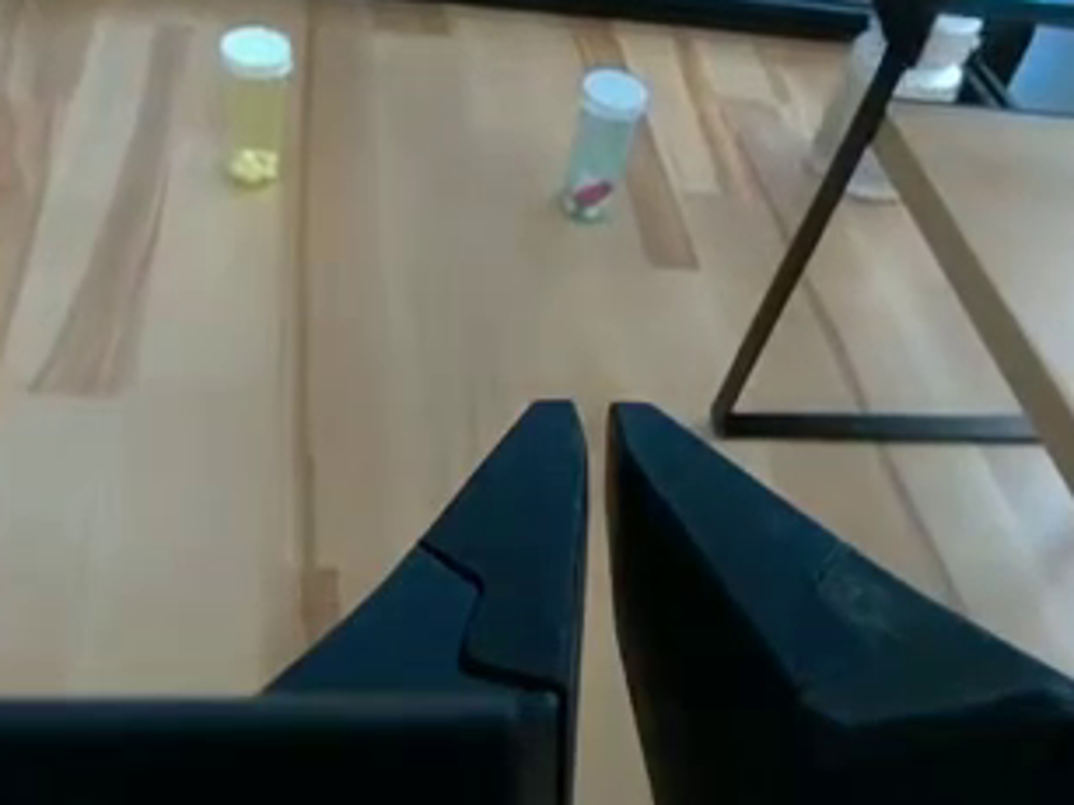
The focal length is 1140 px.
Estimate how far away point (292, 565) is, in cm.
33.9
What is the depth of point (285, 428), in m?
0.377
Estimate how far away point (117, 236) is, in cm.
42.9
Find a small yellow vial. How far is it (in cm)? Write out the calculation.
Location: (253, 47)
Endpoints: (257, 29), (257, 183)
Size in the image = 183 - 29 = 154 px
Physical size: about 6.3 cm
Distance from the camera = focal length * physical size / size in the image = 1140 * 6.3 / 154 = 46.6 cm
